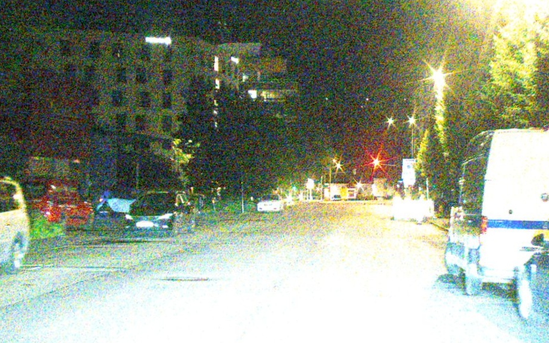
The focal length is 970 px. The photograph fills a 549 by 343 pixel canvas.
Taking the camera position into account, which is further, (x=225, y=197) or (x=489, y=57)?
(x=225, y=197)

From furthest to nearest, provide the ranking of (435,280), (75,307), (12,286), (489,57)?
(489,57)
(435,280)
(12,286)
(75,307)

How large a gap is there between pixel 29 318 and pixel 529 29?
19598 mm

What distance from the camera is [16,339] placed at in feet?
33.3

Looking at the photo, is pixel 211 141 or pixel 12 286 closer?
pixel 12 286

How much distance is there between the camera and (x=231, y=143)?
78.1 metres

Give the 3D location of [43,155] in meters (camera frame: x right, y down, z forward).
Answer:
(-11.40, -0.76, 48.15)

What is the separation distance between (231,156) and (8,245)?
6088cm

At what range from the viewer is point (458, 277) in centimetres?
1848

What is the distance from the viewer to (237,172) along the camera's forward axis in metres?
77.9

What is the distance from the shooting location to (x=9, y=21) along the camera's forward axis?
68.0 ft

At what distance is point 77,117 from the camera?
176 ft

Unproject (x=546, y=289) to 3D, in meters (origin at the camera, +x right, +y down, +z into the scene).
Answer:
(3.17, 1.32, 11.22)

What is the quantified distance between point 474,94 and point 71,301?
30063mm

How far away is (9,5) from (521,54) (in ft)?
57.8

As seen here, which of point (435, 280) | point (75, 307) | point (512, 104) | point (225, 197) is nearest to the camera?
point (75, 307)

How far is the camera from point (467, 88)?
42207 millimetres

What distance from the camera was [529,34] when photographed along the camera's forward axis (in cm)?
3086

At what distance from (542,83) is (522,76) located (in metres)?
0.91

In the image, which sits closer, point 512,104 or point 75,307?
point 75,307

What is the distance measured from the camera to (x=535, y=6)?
2838cm

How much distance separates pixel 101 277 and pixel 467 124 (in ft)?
89.2

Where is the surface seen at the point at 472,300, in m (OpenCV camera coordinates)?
(3.00, 1.86, 14.54)
